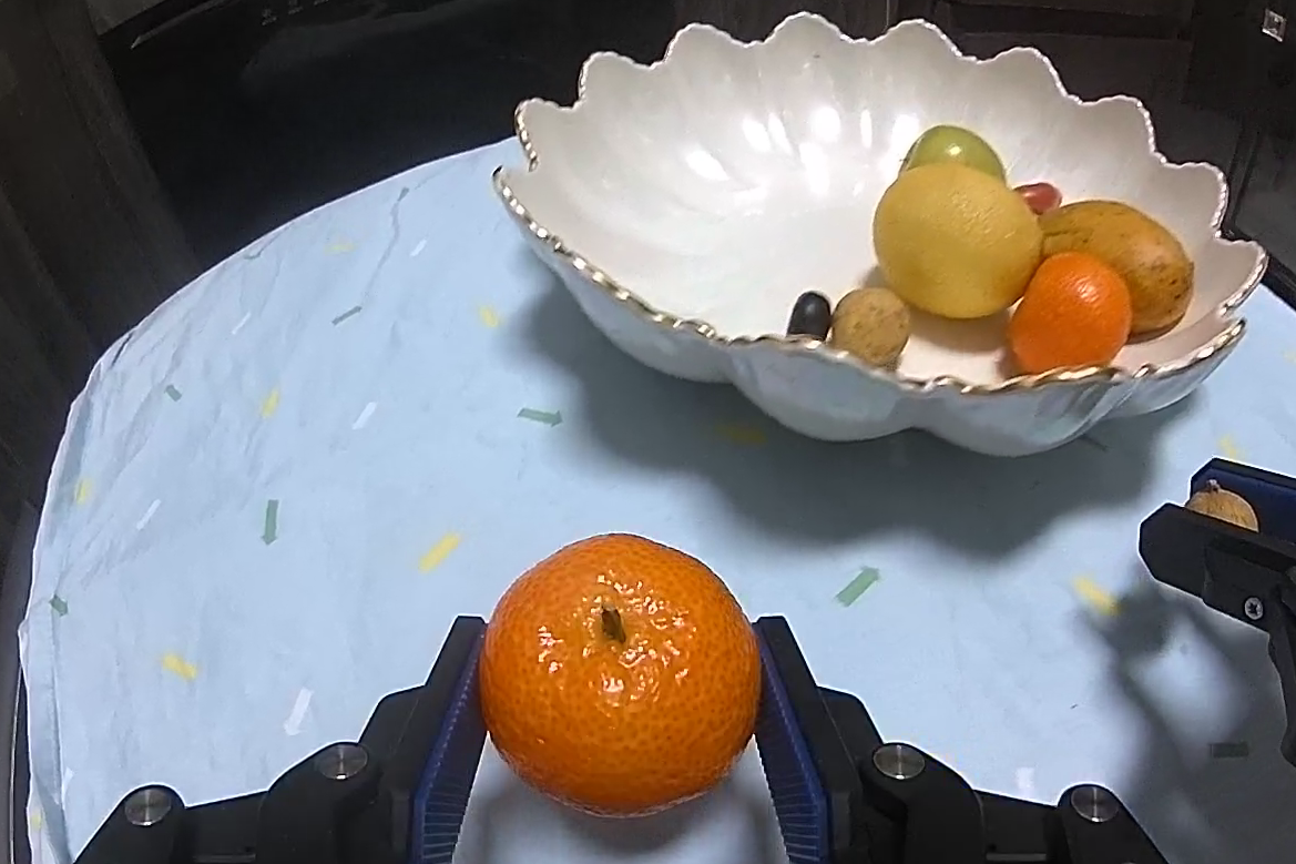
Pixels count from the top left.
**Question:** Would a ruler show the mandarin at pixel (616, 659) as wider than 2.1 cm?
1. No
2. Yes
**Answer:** 2

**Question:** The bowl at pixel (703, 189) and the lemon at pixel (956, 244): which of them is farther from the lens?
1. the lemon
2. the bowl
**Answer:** 2

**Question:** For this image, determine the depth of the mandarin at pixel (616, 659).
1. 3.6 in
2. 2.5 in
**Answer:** 1

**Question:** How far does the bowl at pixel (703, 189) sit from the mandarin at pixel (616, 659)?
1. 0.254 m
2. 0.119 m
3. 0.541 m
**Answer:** 1

